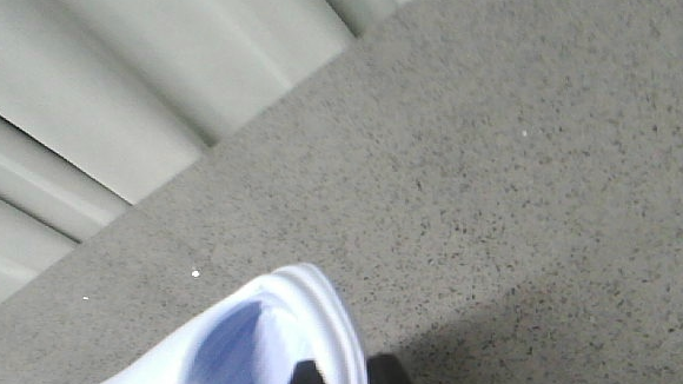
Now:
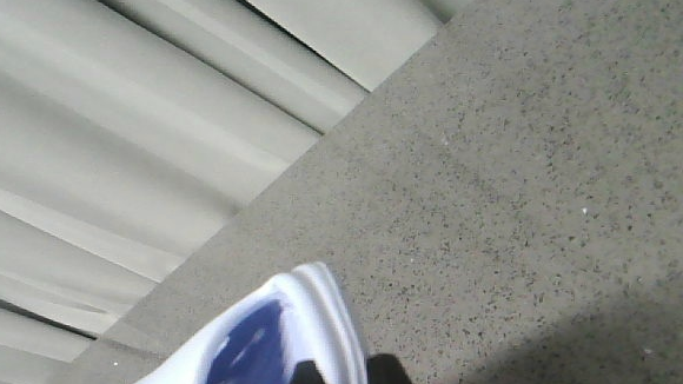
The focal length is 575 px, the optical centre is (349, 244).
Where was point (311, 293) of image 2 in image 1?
moved
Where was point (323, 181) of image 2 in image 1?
[70, 297]
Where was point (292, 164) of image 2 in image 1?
[41, 272]
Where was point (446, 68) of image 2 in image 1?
[204, 195]
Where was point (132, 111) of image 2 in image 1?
out of view
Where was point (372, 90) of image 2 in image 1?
[134, 203]
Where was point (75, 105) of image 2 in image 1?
out of view
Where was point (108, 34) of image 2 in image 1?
out of view
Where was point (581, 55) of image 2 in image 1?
[313, 206]
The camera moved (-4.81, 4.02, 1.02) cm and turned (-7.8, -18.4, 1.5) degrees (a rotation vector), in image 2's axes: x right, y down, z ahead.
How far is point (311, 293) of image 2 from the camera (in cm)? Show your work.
In image 1: it moved, so can't triangulate
Depth by eye ≈ 15.5 cm
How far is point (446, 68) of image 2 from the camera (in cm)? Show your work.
In image 1: (204, 195)
Lens distortion: small
Without the rotation = (204, 195) rotated by (7.8, 18.4, -1.5) degrees = (389, 118)
Disparity in x = 389 - 446 = -57 px
Pixels from centre = 389 - 349 = 40 px
Depth = (focal length * move right - pixels from centre * move ahead) / disparity = (575 * (-4.81) - 40 * 1.02) / (-57) = (-2765.75 - 40.8) / (-57) = -2806.55 / (-57) = 49.2 cm
